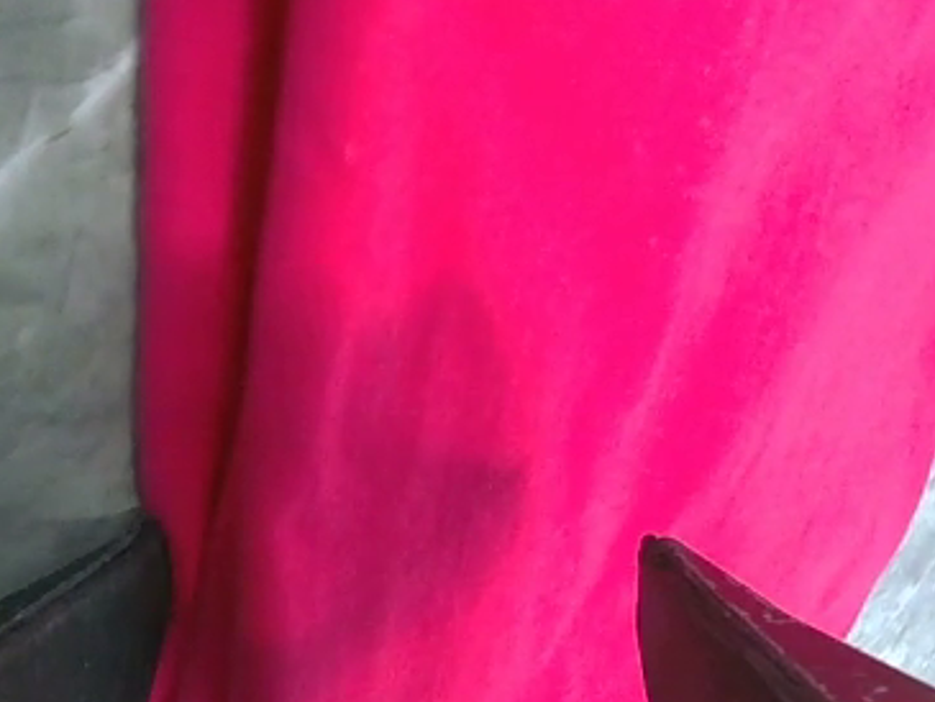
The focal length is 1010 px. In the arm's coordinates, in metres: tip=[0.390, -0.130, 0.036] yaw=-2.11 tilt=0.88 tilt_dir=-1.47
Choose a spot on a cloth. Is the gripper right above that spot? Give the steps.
Cloth: pixel (595, 152)
Where the gripper would land: (379, 545)
Error right in the picture ≈ 0.042 m
Error up in the picture ≈ 0.054 m
Picture right, in the arm's axes = (cos(yaw), sin(yaw)) = (cos(-2.11), sin(-2.11)) = (-0.513, -0.858)
Picture up, in the arm's axes = (-sin(yaw), cos(yaw)) = (0.858, -0.513)
Move = error right × picture right + error up × picture up = 0.042 × (-0.513, -0.858) + 0.054 × (0.858, -0.513) = (0.025, -0.064) m
Goal = tip + move = (0.390, -0.130) + (0.025, -0.064) = (0.415, -0.194) m
Length of the move = √(0.025² + (-0.064)²) = 0.069 m
Lined up (within 0.02 m)? 0.069 ≥ 0.02, so no
